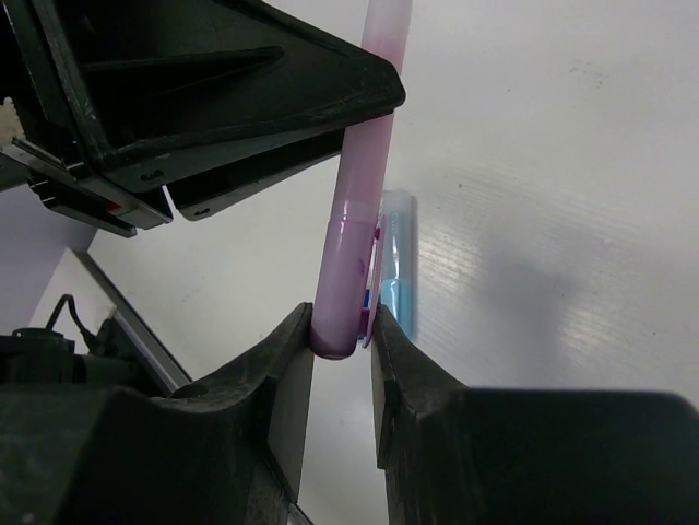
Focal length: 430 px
From where the picture was taken, the table at 567,219 is about 10.9 in away.
The table at 567,219 lies at a distance from point 350,115 of about 8.3 in.
When point 165,302 and point 245,359 are compared by distance to the camera, the closer is point 245,359.
Seen from the camera, point 108,333 lies at a depth of 20.5 in.
Out of point 185,128 and point 138,246, closest to the camera is point 185,128.
